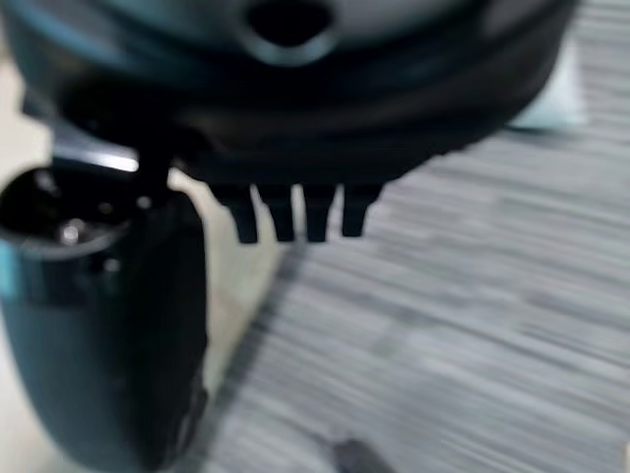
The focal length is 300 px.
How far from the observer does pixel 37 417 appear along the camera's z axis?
72 millimetres

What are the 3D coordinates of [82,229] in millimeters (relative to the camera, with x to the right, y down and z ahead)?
(-48, -4, 62)

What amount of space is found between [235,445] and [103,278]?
27.04 inches

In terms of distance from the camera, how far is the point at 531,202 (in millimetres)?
686

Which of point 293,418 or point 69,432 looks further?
point 293,418

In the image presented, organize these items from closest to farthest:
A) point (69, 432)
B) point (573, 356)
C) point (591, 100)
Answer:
1. point (69, 432)
2. point (573, 356)
3. point (591, 100)

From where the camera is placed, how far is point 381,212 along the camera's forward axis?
0.770 meters

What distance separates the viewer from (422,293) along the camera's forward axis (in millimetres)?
659

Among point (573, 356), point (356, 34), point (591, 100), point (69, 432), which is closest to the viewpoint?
point (356, 34)

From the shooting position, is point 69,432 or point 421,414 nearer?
point 69,432

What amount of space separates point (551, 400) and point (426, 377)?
0.210 metres

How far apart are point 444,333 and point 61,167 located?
26.18 inches

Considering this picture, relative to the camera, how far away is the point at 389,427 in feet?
1.837

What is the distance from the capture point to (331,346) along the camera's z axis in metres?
0.653

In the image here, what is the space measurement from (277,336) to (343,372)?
0.171 metres

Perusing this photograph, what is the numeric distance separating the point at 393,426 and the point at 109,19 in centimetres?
66.0

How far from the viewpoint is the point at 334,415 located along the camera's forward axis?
59.0cm

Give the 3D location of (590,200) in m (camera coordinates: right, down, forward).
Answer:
(0.613, -0.102, 0.657)

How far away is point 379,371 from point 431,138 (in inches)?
24.51

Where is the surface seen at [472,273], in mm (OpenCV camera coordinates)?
(348, 59, 651)

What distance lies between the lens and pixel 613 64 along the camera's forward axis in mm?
789

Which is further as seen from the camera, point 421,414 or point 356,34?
point 421,414

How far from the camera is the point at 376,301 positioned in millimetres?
676
